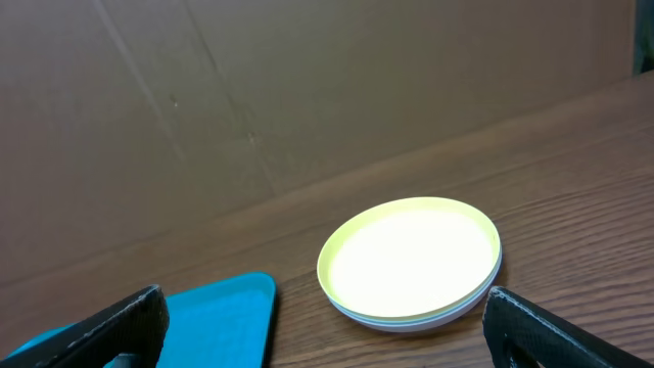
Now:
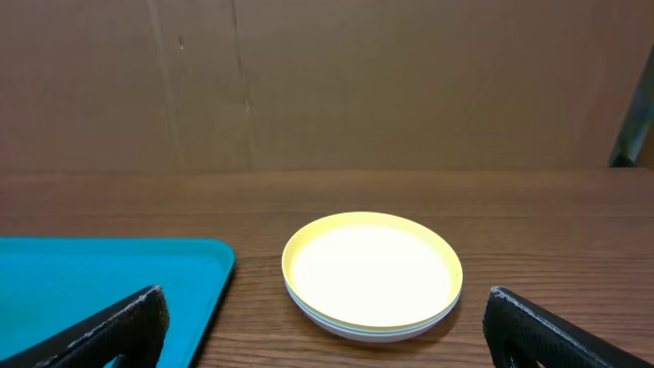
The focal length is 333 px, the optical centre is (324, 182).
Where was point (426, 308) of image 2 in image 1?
[472, 280]
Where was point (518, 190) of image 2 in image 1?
[541, 131]
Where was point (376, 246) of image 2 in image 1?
[407, 233]
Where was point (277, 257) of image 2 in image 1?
[315, 271]
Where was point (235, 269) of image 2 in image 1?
[279, 294]
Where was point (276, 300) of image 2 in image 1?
[323, 313]
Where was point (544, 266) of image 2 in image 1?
[587, 201]
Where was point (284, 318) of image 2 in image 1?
[335, 329]
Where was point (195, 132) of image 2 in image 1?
[212, 177]
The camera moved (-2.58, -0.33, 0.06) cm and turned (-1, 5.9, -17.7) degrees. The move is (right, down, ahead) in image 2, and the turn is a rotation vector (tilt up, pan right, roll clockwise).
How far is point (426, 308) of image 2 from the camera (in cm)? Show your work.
Match in image 1: (472, 280)
Lens distortion: small
Without the rotation = (472, 280) rotated by (1, -5.9, 17.7) degrees = (399, 304)
Shift in x = 399 - 426 = -27 px
Pixels from centre = 399 - 324 = 75 px
Depth = (focal length × move right - pixels from centre × move ahead) / shift = (333 × (-2.58) - 75 × 0.06) / (-27) = (-859.14 - 4.5) / (-27) = -863.64 / (-27) = 32.0 cm
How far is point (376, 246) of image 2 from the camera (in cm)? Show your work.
Match in image 1: (407, 233)
Lens distortion: small
Without the rotation = (407, 233) rotated by (1, -5.9, 17.7) degrees = (354, 243)
Shift in x = 354 - 376 = -22 px
Pixels from centre = 354 - 324 = 30 px
Depth = (focal length × move right - pixels from centre × move ahead) / shift = (333 × (-2.58) - 30 × 0.06) / (-22) = (-859.14 - 1.8) / (-22) = -860.94 / (-22) = 39.1 cm
